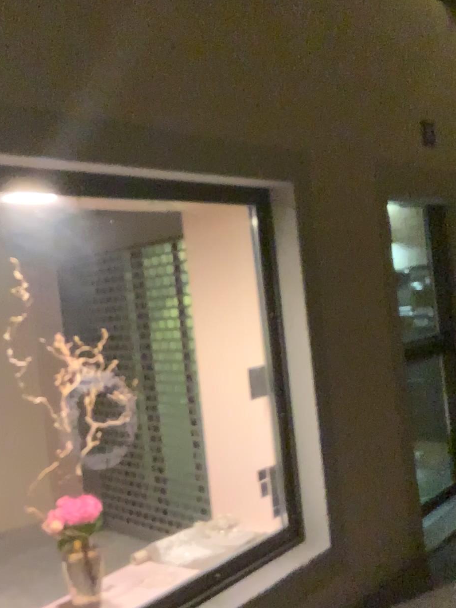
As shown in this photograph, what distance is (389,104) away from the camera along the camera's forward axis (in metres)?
4.64

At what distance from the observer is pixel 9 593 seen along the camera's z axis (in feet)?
15.9

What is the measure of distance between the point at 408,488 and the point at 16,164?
2842 mm

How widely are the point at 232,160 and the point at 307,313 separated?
0.84m

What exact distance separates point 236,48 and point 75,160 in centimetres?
115

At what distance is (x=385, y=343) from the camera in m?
4.26

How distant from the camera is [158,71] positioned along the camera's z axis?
3.01m

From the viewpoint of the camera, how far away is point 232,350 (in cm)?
397

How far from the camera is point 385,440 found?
417 centimetres

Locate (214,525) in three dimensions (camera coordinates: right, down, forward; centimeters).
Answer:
(-7, 107, 388)

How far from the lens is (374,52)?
455 centimetres

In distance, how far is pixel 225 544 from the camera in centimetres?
350

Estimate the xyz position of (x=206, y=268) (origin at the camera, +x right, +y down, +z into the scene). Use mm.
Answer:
(-108, -179, 4060)

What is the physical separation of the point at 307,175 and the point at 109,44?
1.31 meters

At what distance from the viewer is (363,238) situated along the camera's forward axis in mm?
4238

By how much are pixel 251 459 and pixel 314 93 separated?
71.9 inches

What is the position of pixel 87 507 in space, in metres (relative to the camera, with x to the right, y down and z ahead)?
(-0.54, 0.78, 3.09)

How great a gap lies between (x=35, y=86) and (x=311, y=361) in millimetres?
1875
